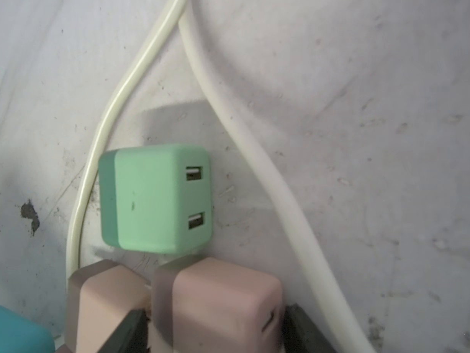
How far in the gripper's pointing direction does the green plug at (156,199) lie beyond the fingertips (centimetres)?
2.6 centimetres
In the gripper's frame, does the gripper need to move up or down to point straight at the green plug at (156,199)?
up
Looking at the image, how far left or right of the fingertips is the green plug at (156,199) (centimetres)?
left by 2.1 centimetres
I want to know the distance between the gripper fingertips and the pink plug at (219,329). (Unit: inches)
0.5 inches
